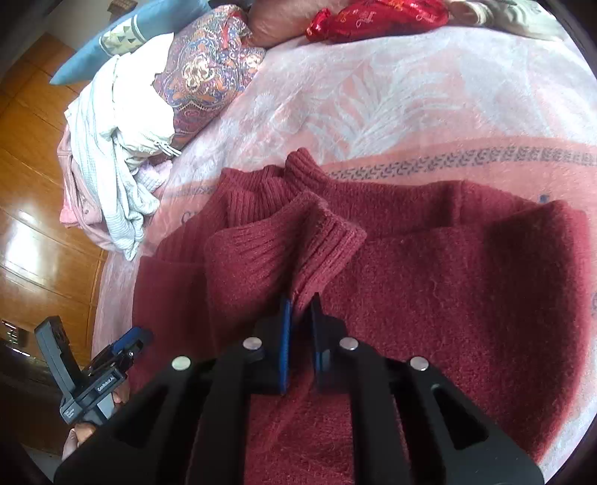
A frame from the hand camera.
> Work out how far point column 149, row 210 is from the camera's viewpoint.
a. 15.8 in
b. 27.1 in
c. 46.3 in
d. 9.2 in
a
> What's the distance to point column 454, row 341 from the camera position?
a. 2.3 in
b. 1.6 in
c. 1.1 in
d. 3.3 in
d
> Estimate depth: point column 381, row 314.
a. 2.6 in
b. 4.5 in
b
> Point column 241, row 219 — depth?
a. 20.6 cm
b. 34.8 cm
a
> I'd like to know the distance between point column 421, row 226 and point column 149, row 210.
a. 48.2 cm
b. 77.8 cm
a
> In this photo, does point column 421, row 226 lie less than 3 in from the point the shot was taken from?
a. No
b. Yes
a
